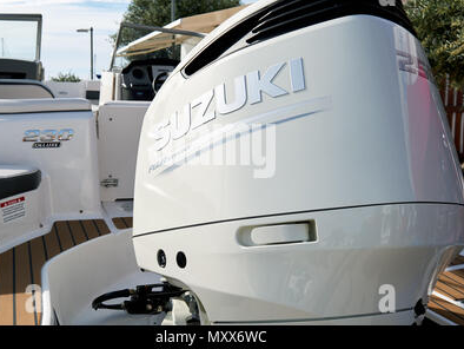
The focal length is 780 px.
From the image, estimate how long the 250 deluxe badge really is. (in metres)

0.24 m

